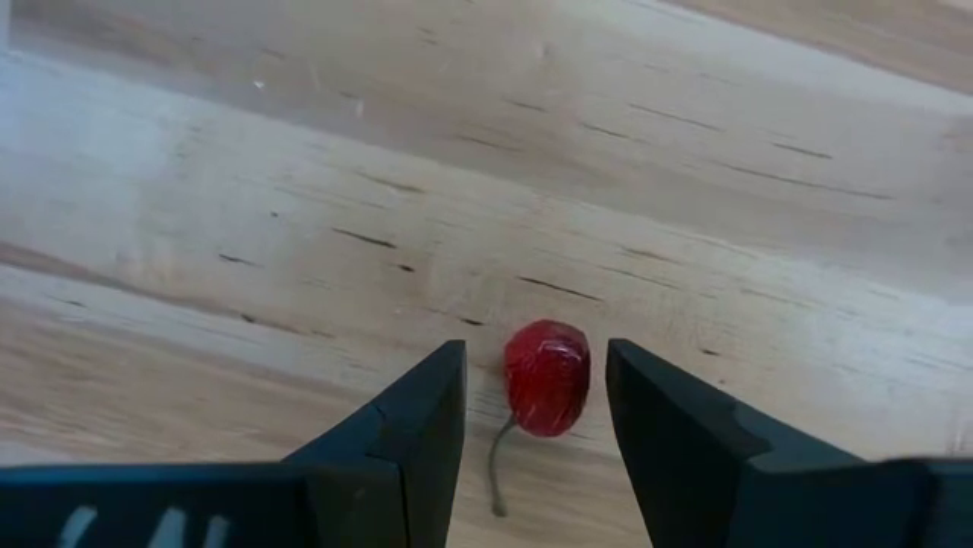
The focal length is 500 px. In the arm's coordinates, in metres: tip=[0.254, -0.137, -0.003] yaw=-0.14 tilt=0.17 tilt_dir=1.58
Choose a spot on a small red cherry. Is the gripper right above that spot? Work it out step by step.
Small red cherry: at (549, 378)
Spot straight below the gripper: (542, 360)
Error right in the image ≈ 0.001 m
Error up in the image ≈ -0.002 m
Image right, in the arm's axes = (cos(yaw), sin(yaw)) = (cos(-0.14), sin(-0.14)) = (0.990, -0.140)
Image up, in the arm's axes = (-sin(yaw), cos(yaw)) = (0.140, 0.990)
Move = error right × image right + error up × image up = 0.001 × (0.990, -0.140) + (-0.002) × (0.140, 0.990) = (0.001, -0.002) m
Goal = tip + move = (0.254, -0.137) + (0.001, -0.002) = (0.255, -0.139) m
Length of the move = √(0.001² + (-0.002)²) = 0.002 m
Lined up (within 0.02 m)? 0.002 < 0.02, so yes
